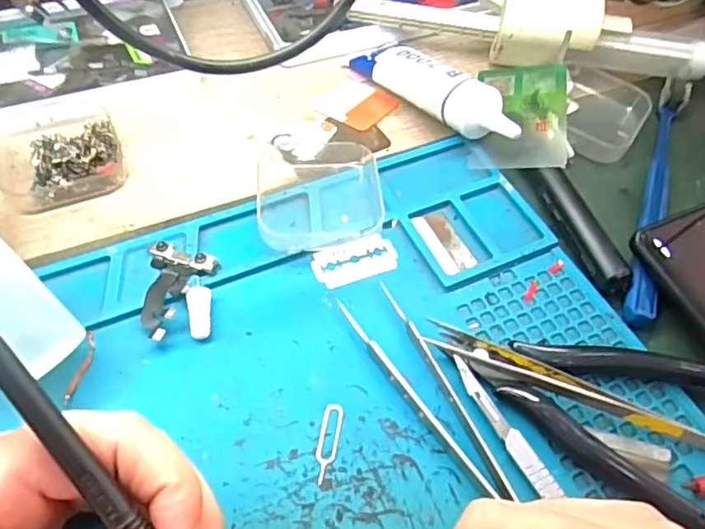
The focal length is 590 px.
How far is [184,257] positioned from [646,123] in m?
0.291

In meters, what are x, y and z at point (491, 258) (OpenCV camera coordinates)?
(0.070, -0.003, 0.299)

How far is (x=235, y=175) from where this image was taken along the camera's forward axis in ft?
1.100

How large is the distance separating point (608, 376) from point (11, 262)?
0.849ft

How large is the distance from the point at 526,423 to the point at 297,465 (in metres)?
0.098

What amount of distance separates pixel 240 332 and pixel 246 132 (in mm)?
138

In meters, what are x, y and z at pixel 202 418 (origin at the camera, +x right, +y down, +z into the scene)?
(-0.062, 0.064, 0.247)

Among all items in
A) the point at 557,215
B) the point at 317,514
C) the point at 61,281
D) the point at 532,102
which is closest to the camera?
the point at 317,514

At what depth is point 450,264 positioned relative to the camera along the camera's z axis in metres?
0.299

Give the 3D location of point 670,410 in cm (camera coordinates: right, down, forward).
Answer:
(14.0, 6.4, 26.1)

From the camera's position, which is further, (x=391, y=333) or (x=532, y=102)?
(x=532, y=102)

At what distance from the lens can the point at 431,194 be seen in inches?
12.76

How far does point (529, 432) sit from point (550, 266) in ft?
0.297

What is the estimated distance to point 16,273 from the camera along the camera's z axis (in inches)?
9.34

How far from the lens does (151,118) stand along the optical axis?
0.351m

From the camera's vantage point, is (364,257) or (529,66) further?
(529,66)

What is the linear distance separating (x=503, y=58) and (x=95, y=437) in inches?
13.11

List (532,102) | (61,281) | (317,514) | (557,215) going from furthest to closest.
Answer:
(532,102)
(557,215)
(61,281)
(317,514)

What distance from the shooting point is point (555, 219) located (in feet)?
1.037

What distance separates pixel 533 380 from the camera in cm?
25.6

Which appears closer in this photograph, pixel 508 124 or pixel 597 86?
pixel 508 124

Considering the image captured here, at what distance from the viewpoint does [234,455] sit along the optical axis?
239mm

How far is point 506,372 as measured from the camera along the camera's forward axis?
0.259 meters
